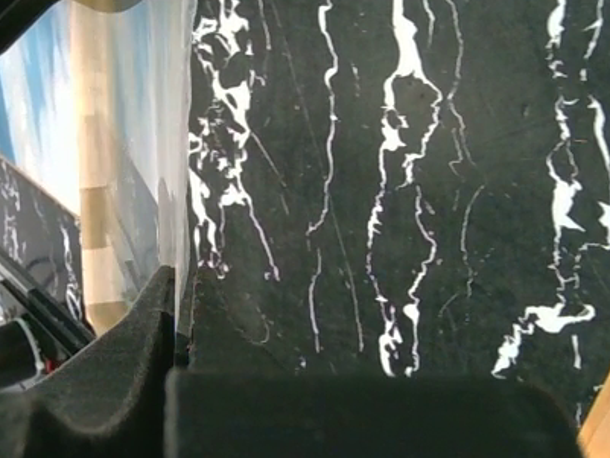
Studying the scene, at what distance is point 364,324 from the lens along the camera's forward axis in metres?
0.289

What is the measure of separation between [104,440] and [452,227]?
0.204 meters

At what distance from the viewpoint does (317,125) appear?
0.897 feet

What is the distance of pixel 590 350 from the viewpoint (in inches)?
8.59

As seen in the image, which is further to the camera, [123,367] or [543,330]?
[543,330]

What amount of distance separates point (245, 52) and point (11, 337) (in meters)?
0.462

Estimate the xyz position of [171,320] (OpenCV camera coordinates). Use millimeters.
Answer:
(-24, 16, 116)

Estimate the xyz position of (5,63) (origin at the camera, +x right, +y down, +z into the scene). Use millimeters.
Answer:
(-242, -134, 500)

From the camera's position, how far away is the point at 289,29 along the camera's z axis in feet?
0.876

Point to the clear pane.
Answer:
(184, 136)

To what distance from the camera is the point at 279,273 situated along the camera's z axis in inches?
12.70

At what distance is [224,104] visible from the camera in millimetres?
313

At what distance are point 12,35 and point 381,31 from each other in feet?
0.743

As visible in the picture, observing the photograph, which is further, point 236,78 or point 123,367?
point 236,78

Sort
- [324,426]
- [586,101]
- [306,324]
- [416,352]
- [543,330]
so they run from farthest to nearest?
[306,324], [416,352], [543,330], [586,101], [324,426]

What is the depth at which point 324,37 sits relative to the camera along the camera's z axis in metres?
0.255

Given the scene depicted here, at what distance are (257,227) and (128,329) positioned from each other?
224mm

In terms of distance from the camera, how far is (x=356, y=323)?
0.293 metres
